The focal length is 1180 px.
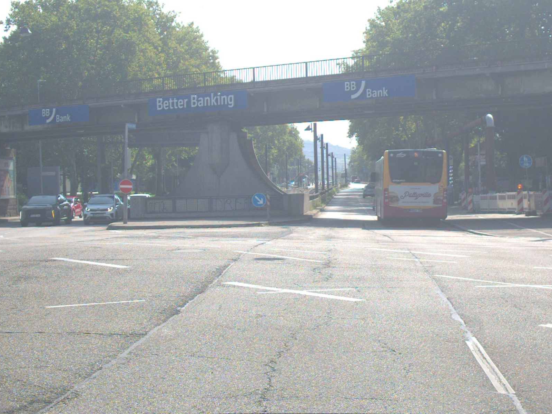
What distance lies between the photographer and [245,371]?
31.5 ft

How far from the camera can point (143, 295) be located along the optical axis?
15.3 metres

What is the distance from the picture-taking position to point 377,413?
7.89 metres

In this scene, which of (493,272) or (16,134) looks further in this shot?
(16,134)

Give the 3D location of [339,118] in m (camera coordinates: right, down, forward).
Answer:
(3.50, -4.85, 65.04)

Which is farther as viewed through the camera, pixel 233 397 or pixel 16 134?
pixel 16 134

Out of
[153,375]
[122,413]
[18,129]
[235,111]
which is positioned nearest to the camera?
[122,413]

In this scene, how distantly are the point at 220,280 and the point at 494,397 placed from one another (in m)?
9.09

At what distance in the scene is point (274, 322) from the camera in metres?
12.6

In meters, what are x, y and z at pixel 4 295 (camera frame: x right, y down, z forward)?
(-3.53, 1.14, 15.42)

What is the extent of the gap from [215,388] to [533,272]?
10733 millimetres

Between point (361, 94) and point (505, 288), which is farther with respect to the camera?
point (361, 94)

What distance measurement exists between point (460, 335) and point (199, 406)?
427 centimetres

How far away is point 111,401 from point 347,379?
1872 mm

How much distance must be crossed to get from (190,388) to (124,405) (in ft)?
2.82

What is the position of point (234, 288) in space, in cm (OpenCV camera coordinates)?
(-56, 110, 1605)

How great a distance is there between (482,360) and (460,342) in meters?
0.99

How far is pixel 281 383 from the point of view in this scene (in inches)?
355

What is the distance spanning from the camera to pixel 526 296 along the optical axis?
15057 millimetres

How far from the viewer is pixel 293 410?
8.05m

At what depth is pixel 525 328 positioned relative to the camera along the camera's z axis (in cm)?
1219

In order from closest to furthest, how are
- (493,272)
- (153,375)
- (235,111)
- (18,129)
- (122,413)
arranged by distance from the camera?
(122,413), (153,375), (493,272), (235,111), (18,129)

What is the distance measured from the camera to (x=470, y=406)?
8.15 metres
